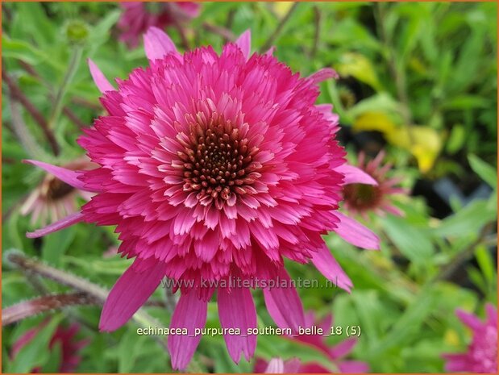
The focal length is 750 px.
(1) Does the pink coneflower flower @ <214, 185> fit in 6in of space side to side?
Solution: yes
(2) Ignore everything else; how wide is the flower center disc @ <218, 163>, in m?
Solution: 0.021m
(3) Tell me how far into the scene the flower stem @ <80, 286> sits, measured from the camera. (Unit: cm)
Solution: 21.0cm
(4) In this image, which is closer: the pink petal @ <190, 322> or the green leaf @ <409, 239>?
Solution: the pink petal
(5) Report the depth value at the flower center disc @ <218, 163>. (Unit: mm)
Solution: 194mm
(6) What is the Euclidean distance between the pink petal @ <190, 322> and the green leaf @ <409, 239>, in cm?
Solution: 14.1cm
